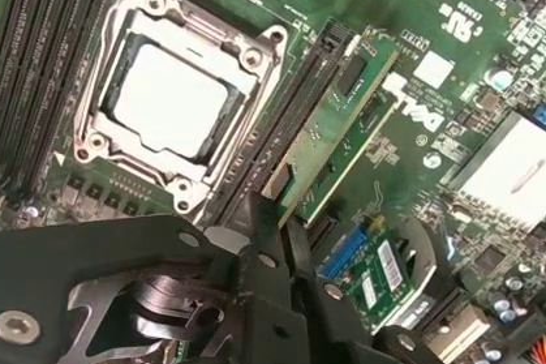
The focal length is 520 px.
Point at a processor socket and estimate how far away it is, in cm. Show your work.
Position in the image: (180, 85)
Edges: (128, 169), (210, 14)
Span in the image = √((210 - 128)² + (169 - 14)²) = 175 px
Real span ≈ 8.2 cm
Distance = focal length · real span / span in the image = 520 · 8.2 / 175 = 24.4 cm
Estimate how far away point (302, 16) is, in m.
0.216
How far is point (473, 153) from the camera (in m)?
0.242
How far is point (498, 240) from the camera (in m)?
0.265
